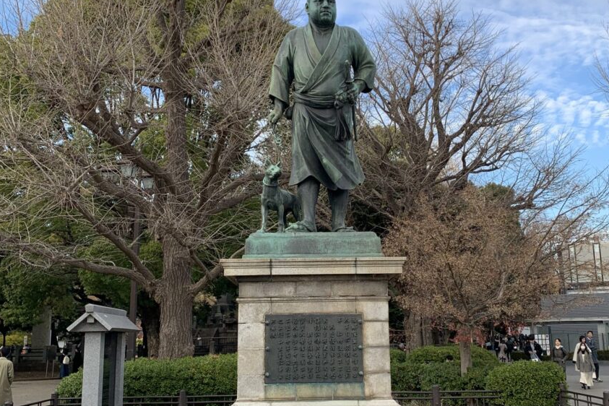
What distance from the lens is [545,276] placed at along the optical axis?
15802 millimetres

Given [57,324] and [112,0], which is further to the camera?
[57,324]

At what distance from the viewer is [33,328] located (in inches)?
1400

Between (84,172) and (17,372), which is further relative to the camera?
(17,372)

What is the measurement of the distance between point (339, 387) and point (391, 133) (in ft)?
55.0

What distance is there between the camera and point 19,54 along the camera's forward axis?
12611 mm

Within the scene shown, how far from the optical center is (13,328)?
34366 millimetres

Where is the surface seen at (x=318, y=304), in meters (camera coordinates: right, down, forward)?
(0.16, 1.14, 6.92)

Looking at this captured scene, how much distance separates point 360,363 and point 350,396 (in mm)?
368

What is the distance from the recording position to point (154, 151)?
19.4 metres

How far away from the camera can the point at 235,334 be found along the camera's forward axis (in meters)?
33.7

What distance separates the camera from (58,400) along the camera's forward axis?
39.8 ft

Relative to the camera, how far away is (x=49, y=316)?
110 feet

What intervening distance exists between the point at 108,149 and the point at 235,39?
4.25m

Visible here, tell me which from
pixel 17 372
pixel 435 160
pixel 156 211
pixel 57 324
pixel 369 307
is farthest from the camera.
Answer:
pixel 57 324

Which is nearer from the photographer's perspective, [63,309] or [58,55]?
[58,55]

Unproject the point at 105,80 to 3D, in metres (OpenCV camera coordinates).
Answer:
(-4.03, -2.49, 12.66)

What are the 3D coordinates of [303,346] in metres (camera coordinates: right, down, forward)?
(-0.01, 1.58, 6.80)

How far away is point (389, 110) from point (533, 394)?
11.9 meters

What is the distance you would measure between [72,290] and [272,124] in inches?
923

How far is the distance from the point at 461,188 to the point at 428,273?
28.9 ft

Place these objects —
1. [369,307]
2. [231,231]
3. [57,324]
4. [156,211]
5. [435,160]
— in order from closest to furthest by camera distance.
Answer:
[369,307], [156,211], [231,231], [435,160], [57,324]

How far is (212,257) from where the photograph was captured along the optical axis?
18.4 meters
